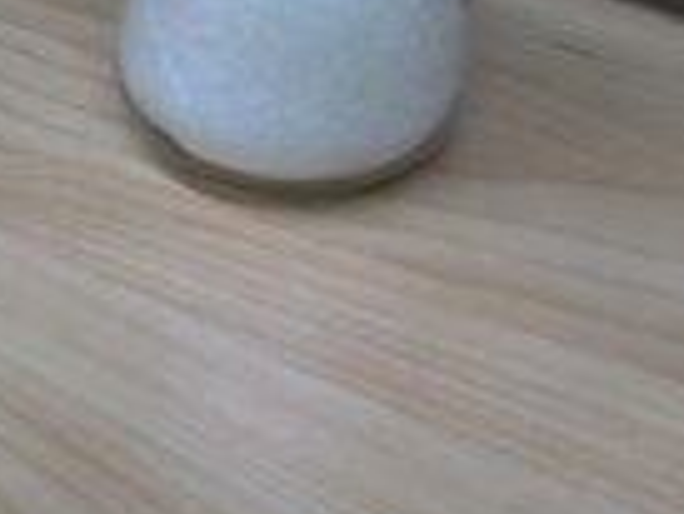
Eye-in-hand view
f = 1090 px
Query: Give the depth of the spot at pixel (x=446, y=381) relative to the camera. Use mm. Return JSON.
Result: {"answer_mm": 147}
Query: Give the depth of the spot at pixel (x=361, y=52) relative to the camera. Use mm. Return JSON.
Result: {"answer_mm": 154}
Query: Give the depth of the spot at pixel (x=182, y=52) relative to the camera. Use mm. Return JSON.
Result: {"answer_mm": 157}
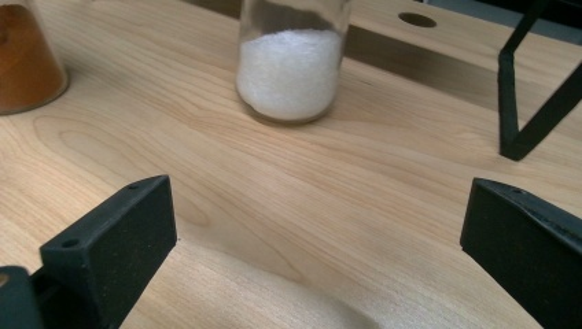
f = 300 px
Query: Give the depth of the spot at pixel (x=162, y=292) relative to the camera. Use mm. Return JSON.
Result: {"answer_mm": 96}
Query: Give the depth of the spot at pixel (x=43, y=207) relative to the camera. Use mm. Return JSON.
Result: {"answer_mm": 111}
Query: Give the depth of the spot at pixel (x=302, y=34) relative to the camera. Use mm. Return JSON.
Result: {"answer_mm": 133}
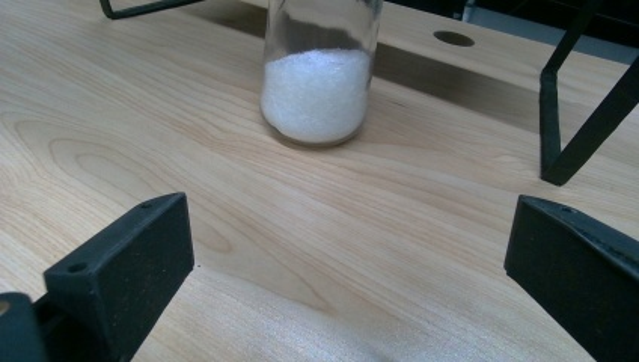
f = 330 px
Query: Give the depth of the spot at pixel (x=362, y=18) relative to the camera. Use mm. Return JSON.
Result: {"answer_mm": 140}
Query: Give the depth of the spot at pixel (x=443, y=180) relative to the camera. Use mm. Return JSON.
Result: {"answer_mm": 166}
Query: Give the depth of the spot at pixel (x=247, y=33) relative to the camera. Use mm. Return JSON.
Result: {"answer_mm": 275}
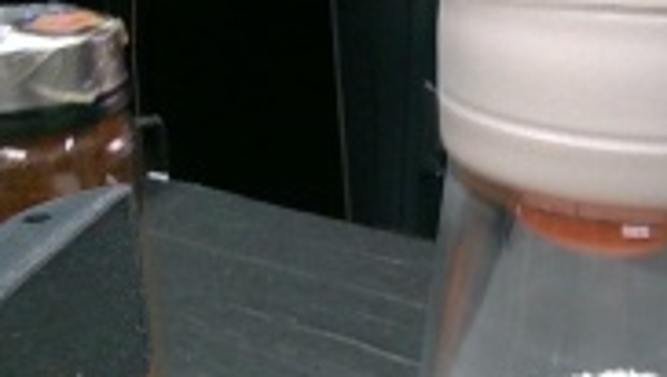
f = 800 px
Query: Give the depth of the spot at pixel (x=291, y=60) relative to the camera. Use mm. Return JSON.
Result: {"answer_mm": 1356}
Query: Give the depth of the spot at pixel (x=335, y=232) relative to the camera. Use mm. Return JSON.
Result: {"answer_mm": 334}
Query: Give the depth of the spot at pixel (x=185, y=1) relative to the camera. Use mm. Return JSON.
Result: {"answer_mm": 1413}
